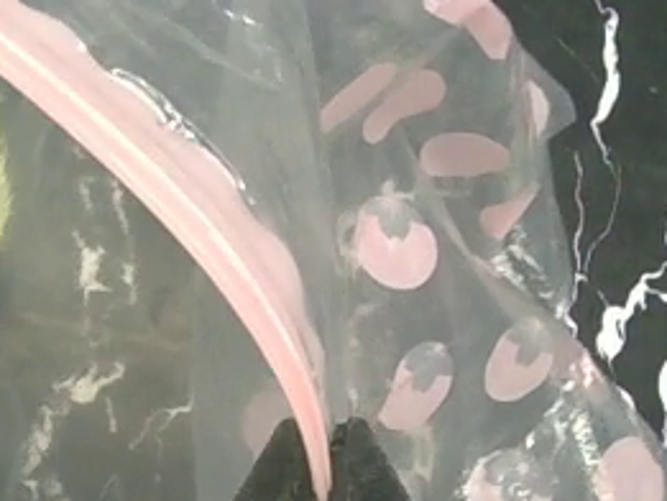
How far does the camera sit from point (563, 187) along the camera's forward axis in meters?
0.425

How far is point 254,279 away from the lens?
0.291 ft

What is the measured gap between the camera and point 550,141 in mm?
427

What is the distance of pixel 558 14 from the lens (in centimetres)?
43.9

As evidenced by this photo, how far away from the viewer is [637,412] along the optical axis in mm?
410

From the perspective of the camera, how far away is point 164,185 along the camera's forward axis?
0.291 feet

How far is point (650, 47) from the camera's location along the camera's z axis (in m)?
0.449

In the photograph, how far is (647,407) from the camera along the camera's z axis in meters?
0.416
